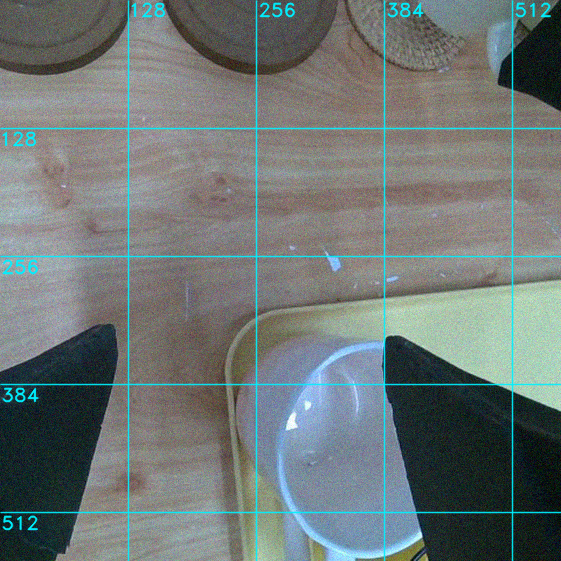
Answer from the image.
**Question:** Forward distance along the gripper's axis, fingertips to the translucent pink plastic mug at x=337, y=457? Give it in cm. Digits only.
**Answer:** 1.2

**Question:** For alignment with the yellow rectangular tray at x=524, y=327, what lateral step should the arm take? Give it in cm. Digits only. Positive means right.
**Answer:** 18.9

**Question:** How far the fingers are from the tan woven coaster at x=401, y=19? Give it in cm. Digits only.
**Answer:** 26.6

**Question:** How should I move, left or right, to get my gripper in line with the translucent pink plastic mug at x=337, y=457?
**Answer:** right

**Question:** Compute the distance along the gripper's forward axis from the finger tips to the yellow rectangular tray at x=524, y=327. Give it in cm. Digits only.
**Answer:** 10.2

